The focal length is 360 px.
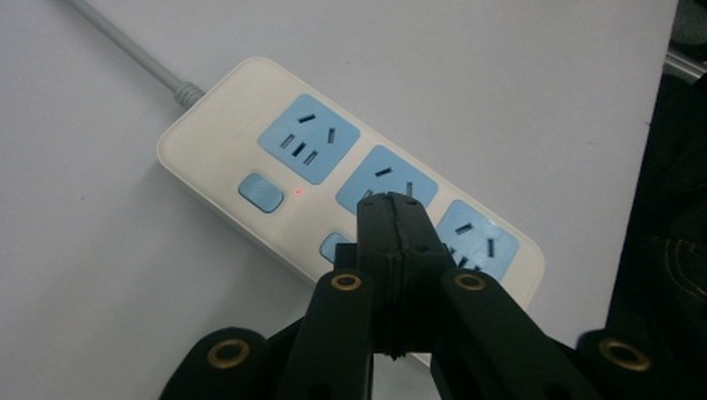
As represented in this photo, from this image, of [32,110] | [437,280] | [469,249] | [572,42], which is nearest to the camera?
[437,280]

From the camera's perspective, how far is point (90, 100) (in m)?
0.183

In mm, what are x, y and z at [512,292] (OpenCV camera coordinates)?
(65, 38, 147)

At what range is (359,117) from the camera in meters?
0.199

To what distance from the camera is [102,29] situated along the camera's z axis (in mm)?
190

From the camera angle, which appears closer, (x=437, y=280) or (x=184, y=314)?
(x=437, y=280)

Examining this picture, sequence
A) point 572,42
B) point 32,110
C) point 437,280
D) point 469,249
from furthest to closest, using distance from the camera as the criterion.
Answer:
1. point 572,42
2. point 32,110
3. point 469,249
4. point 437,280

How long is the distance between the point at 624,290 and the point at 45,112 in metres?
0.407

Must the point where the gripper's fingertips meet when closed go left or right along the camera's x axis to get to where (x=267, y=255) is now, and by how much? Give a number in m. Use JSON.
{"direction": "left", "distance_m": 0.050}

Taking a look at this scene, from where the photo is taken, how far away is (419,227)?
85 millimetres

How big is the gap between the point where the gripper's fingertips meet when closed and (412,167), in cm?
5.4

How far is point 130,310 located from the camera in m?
0.156

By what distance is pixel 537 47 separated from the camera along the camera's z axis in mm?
230

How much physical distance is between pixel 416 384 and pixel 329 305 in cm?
12.4

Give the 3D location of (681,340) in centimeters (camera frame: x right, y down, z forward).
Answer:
(24.1, 10.4, 26.5)

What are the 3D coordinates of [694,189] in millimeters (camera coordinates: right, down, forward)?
(295, -10, 311)

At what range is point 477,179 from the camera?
19.5 centimetres

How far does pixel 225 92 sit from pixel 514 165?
0.507 feet

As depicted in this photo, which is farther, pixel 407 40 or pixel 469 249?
pixel 407 40

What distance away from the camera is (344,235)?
14.8cm

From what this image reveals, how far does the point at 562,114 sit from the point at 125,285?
250 millimetres

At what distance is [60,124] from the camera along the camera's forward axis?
0.177 metres

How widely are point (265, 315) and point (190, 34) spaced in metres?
0.161

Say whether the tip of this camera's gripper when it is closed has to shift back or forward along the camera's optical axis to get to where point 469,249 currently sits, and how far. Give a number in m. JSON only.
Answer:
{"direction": "forward", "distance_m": 0.038}

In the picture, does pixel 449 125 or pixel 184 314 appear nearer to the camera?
pixel 184 314

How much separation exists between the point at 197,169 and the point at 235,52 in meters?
0.088

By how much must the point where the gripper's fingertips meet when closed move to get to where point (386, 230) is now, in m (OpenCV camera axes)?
(-0.002, 0.000, -0.029)
